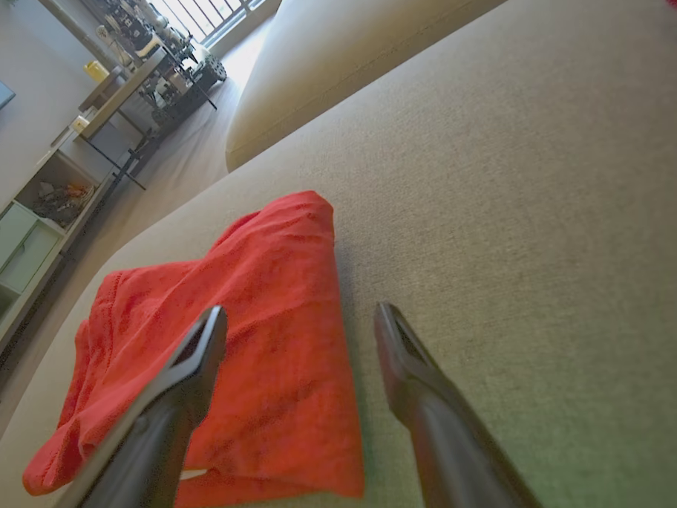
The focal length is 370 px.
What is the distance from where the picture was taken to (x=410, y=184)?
222 millimetres

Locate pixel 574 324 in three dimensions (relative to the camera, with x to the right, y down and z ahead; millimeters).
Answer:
(82, 25, 135)

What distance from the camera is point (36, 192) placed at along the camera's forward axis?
2.22 metres

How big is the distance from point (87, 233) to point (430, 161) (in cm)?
291.3

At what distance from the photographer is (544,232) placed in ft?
0.53

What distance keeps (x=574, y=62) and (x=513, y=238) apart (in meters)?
0.12

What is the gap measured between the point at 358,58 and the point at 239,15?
3.76 metres

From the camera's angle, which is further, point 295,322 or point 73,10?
point 73,10

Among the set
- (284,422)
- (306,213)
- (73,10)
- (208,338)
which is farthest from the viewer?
(73,10)

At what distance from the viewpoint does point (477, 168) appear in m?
0.20

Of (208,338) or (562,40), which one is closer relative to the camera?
(208,338)

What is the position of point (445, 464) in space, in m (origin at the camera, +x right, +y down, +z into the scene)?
(0.018, 0.036, 0.061)

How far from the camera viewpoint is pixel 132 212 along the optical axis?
6.968 ft

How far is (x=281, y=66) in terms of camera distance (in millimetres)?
660

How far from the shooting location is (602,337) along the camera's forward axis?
129mm

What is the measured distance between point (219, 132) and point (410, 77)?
199.0 cm

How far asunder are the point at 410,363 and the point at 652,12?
236 millimetres

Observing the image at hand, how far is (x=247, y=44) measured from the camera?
10.638 feet

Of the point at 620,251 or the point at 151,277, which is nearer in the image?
the point at 620,251

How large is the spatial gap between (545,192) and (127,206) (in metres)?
2.58

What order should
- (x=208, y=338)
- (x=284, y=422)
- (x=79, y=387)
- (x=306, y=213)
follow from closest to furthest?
(x=208, y=338)
(x=284, y=422)
(x=306, y=213)
(x=79, y=387)

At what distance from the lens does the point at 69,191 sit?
93.25 inches

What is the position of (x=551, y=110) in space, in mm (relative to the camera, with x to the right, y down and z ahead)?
(105, -71, 198)
